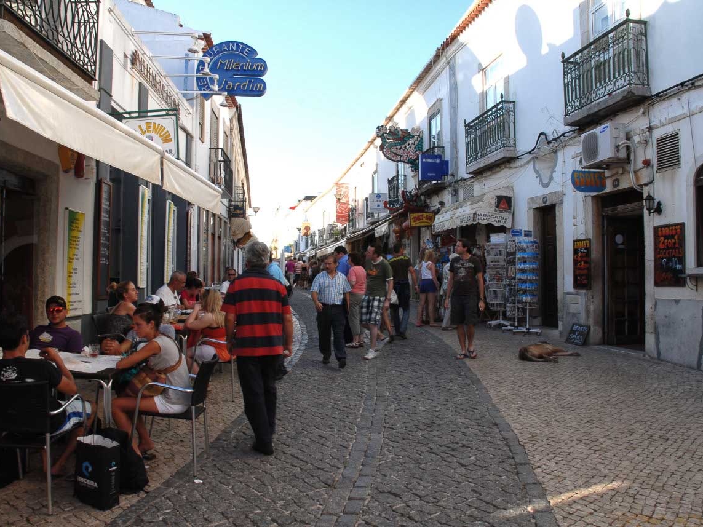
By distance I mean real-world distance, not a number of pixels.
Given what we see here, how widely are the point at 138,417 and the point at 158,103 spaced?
9722 mm

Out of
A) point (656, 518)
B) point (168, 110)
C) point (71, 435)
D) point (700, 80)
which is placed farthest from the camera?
point (168, 110)

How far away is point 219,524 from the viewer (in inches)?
128

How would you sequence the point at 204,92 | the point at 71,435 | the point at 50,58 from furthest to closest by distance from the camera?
the point at 204,92, the point at 50,58, the point at 71,435

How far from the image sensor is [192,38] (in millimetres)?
15272

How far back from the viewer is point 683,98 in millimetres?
8120

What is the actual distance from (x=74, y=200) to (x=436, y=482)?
256 inches

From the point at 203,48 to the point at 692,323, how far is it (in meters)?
13.4

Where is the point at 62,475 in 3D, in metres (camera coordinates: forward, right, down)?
(3.90, -1.93, 1.41)

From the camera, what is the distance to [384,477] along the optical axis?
156 inches

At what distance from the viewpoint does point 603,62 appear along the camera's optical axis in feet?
31.2

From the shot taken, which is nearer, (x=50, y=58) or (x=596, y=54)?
(x=50, y=58)

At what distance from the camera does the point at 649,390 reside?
259 inches

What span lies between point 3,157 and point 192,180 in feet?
6.53

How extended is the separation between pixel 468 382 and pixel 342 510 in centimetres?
381

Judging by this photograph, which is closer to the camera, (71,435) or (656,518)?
(656,518)

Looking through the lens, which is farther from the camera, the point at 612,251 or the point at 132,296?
the point at 612,251

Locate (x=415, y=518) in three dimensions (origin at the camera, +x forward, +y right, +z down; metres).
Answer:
(3.34, 0.36, 1.45)

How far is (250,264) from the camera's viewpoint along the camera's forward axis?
465 cm

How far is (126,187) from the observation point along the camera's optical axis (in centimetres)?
1050

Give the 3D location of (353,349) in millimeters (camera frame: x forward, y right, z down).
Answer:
(9648, 41, 1420)

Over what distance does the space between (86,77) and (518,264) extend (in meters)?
8.32

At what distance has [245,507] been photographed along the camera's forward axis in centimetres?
348
